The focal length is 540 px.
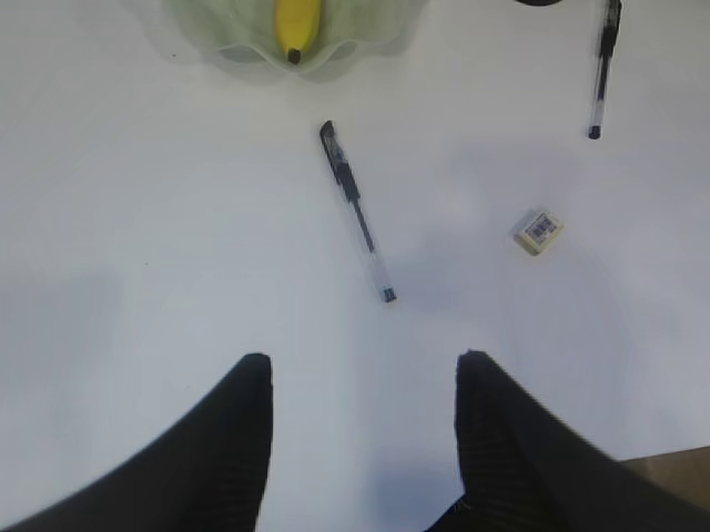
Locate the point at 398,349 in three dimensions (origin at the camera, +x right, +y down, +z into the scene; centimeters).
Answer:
(3.1, 7.4, 39.6)

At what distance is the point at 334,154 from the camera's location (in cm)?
42.6

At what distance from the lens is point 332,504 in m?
0.363

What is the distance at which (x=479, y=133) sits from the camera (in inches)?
17.89

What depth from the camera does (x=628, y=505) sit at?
0.215 ft

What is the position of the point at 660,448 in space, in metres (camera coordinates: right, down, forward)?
(0.221, 0.146, 0.400)

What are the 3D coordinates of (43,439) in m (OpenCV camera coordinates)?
(-0.200, 0.123, 0.353)

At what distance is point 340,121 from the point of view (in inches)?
17.38

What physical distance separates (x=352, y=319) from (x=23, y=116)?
28.8cm

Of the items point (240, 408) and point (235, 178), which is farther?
point (235, 178)

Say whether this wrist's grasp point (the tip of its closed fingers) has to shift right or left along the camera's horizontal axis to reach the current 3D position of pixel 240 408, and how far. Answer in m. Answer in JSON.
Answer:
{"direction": "left", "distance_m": 0.022}

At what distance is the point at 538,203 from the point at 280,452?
27.4cm

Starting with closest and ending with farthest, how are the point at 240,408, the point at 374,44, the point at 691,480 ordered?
the point at 240,408, the point at 691,480, the point at 374,44

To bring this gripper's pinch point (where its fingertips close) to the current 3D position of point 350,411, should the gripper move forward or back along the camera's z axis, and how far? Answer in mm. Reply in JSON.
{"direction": "forward", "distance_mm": 260}

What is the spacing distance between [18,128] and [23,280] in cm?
11.8

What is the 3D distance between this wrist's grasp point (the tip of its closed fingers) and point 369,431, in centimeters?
27.5

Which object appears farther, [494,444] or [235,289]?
[235,289]

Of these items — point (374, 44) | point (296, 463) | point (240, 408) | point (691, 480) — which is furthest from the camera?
point (374, 44)

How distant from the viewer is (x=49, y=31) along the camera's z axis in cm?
43.3

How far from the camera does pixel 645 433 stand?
40.1 centimetres

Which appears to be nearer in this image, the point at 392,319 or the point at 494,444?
the point at 494,444

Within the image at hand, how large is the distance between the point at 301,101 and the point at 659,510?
16.31 inches

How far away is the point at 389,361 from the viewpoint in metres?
0.393

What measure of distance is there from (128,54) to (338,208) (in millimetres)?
208

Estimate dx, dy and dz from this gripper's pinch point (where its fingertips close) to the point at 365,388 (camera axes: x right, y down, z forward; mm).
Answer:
(4, 68, 265)

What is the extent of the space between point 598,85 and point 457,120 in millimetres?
135

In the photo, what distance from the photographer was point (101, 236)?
393 millimetres
